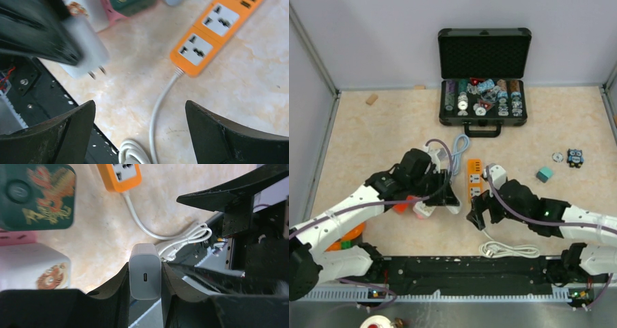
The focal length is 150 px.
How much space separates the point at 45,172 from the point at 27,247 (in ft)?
0.272

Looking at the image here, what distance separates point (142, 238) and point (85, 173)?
0.501 ft

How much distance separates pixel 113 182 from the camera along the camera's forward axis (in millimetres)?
201

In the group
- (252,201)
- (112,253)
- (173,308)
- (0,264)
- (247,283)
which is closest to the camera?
(173,308)

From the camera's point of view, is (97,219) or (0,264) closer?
(0,264)

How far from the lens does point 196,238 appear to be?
0.379 meters

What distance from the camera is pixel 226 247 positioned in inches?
22.18

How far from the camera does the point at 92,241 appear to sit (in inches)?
9.45

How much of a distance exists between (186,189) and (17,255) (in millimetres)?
323

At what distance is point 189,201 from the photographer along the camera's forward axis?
207mm

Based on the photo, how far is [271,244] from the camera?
139mm

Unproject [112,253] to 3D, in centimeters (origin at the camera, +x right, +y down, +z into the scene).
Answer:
(-6.2, 1.3, 27.1)

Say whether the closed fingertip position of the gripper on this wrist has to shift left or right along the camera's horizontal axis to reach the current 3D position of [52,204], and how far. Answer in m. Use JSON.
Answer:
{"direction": "left", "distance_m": 0.077}

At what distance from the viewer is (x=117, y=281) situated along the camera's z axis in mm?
93

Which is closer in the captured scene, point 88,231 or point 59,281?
point 59,281

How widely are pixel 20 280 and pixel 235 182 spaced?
234mm

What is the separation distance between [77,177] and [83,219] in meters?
0.058

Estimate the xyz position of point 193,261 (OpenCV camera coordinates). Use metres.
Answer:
(0.143, 0.046, 0.446)

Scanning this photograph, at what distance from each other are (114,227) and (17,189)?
0.162m

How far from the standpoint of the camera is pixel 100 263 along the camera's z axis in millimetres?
262

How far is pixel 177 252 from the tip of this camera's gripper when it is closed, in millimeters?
251

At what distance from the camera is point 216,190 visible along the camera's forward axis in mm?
180

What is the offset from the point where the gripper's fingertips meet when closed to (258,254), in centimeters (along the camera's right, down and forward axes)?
(11.6, -1.0, 0.2)

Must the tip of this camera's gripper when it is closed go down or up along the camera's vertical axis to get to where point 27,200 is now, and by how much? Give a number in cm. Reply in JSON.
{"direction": "up", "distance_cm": 5.2}

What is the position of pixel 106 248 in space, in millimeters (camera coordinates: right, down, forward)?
(-72, 5, 260)

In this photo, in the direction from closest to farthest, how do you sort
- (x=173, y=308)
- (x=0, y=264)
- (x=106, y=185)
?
(x=173, y=308) < (x=0, y=264) < (x=106, y=185)

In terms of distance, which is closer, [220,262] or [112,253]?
[112,253]
